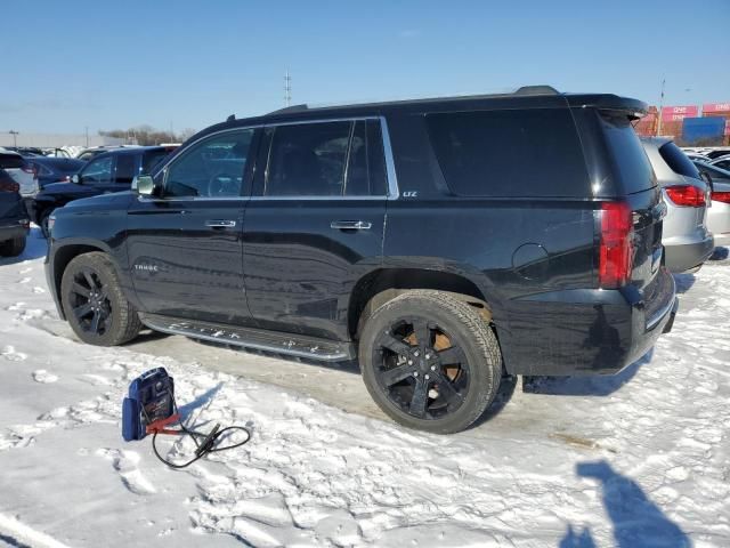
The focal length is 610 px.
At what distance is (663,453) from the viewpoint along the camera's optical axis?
343cm

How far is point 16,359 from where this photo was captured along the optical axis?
4.88 meters

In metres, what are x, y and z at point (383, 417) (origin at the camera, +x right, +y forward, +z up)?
(0.12, 3.91, -0.91)

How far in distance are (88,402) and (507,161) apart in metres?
3.05

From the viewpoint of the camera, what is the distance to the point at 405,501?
2922 mm

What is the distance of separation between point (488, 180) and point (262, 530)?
6.90 feet

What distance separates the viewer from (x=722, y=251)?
1005 centimetres

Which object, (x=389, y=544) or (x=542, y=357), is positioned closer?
(x=389, y=544)

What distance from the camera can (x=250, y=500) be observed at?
2912 mm

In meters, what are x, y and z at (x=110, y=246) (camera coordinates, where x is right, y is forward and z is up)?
(-2.05, 4.93, 0.22)

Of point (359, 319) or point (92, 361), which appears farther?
point (92, 361)

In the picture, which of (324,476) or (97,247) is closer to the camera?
(324,476)

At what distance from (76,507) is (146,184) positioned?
2.52m

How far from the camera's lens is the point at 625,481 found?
3.14m

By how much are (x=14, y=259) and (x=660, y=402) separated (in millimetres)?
9475

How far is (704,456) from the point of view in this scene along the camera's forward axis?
3404mm

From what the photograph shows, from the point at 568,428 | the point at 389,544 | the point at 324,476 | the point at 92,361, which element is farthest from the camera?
the point at 92,361

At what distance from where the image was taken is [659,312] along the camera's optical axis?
143 inches

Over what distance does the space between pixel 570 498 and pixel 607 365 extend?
72 cm

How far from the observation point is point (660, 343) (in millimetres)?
5391

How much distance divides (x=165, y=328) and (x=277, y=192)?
1509 mm

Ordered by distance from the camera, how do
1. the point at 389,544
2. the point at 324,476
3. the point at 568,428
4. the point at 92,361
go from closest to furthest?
1. the point at 389,544
2. the point at 324,476
3. the point at 568,428
4. the point at 92,361

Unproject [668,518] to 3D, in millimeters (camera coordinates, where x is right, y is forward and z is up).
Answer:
(1392, 2805, -1120)
